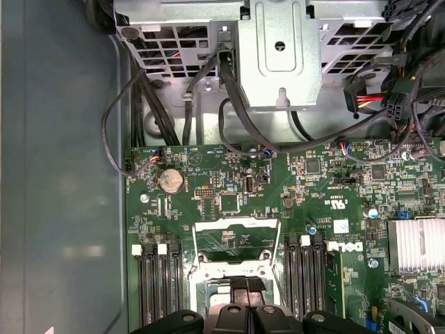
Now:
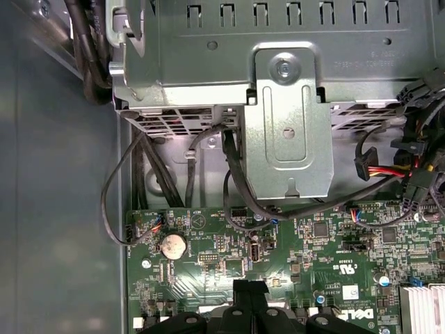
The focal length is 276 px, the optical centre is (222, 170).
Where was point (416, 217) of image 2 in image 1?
[403, 155]
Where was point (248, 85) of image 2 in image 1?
[242, 3]
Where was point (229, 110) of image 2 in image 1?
[224, 29]
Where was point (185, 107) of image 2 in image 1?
[183, 23]
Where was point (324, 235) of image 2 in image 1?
[316, 172]
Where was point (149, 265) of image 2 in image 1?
[147, 200]
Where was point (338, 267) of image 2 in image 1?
[330, 202]
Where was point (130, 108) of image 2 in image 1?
[130, 24]
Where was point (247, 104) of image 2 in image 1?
[241, 19]
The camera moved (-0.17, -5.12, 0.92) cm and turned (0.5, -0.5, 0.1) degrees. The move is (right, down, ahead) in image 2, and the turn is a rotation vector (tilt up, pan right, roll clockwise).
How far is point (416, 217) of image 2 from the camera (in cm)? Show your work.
In image 1: (403, 155)
Lens distortion: small
With the camera's turn undone = (403, 155) rotated by (-0.5, 0.5, -0.1) degrees = (406, 157)
Parallax in y = 157 - 217 = -60 px
Pixels from centre = 157 - 170 = -13 px
Depth = (focal length × move down - pixels from centre × move ahead) / parallax = (276 × (-5.12) - (-13) × 0.92) / (-60) = (-1413.12 - (-11.96)) / (-60) = -1401.16 / (-60) = 23.4 cm
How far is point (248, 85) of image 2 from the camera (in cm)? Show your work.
In image 1: (242, 3)
Lens distortion: small
With the camera's turn undone = (242, 3) rotated by (-0.5, 0.5, -0.1) degrees = (244, 6)
Parallax in y = 6 - 85 = -79 px
Pixels from centre = 6 - 170 = -164 px
Depth = (focal length × move down - pixels from centre × move ahead) / parallax = (276 × (-5.12) - (-164) × 0.92) / (-79) = (-1413.12 - (-150.88)) / (-79) = -1262.24 / (-79) = 16.0 cm
